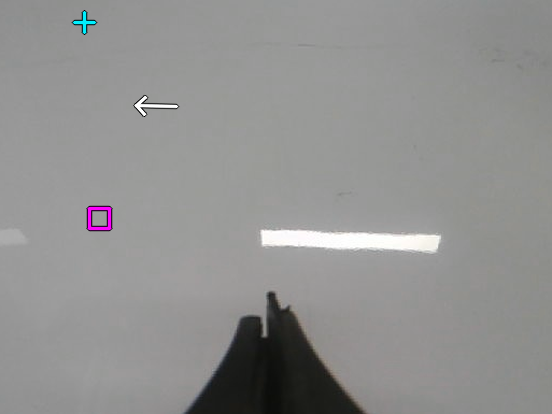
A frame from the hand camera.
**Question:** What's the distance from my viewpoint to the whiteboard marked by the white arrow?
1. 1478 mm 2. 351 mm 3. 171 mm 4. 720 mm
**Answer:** 2.

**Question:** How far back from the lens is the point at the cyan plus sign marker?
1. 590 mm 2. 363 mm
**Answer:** 2.

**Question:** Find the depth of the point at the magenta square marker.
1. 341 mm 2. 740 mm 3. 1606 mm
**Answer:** 1.

